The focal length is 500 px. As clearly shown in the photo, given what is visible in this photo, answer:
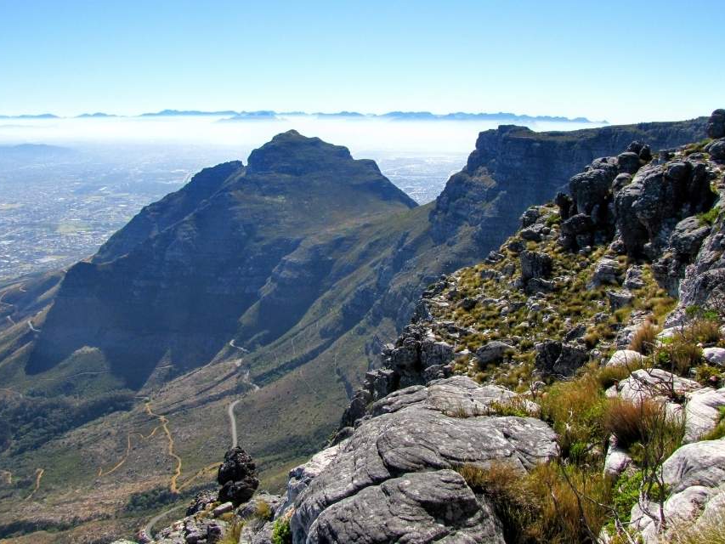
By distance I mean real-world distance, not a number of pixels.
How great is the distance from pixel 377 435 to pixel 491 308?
74.9 ft

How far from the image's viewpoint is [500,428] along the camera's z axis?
11.7 meters

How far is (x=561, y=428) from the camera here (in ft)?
37.3

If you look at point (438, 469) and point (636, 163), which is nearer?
point (438, 469)

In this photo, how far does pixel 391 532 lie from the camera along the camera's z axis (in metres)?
8.52

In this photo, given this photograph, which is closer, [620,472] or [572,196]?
[620,472]

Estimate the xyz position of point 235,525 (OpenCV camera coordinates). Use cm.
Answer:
(-539, 1082, 2116)

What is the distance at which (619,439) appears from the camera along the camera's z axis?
10.2 metres

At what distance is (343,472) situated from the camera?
1098 centimetres

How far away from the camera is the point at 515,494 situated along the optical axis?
9054 millimetres

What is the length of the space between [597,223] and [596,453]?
94.8ft

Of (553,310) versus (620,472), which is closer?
(620,472)

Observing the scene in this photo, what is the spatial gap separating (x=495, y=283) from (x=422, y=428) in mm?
27986

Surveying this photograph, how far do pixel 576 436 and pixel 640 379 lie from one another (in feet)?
6.66

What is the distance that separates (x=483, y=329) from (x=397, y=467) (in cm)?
2192

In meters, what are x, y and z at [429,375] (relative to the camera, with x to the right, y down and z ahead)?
(3.85, 5.91, 28.43)

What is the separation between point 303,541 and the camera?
34.1 ft

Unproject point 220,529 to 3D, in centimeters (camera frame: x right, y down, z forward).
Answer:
(-672, 1224, 2354)

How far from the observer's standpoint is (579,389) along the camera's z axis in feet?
42.1

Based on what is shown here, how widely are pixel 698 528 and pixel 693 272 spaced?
16706 millimetres

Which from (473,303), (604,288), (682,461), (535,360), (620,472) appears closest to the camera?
(682,461)

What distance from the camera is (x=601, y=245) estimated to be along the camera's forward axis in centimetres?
3337

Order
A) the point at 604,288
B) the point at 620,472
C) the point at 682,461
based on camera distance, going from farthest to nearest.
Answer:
the point at 604,288 > the point at 620,472 > the point at 682,461
